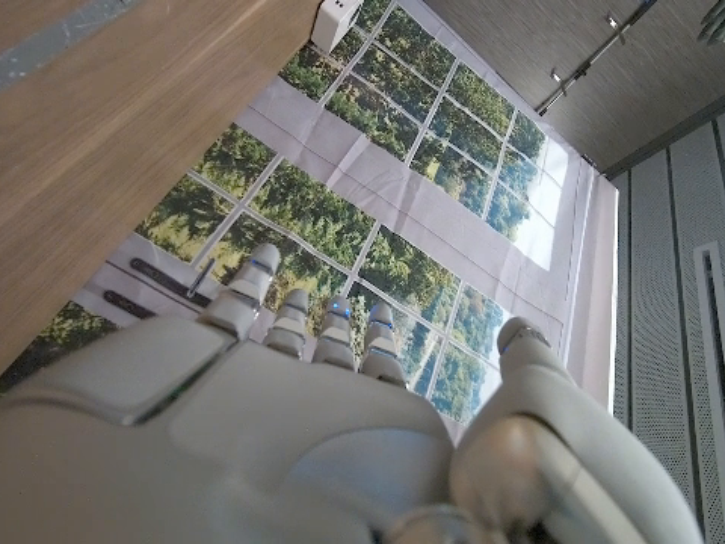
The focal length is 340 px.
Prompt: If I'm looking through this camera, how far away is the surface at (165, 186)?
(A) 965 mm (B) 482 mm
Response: B

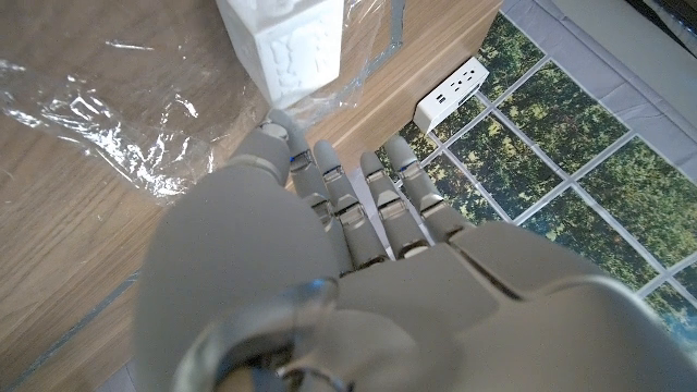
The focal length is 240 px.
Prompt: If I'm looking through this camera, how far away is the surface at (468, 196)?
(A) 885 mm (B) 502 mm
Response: B

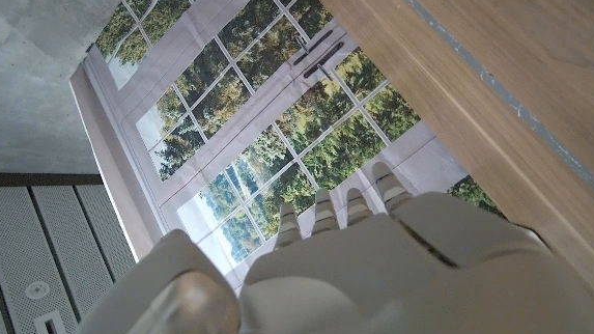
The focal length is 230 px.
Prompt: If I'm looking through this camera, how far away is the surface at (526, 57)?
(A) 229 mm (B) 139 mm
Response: A

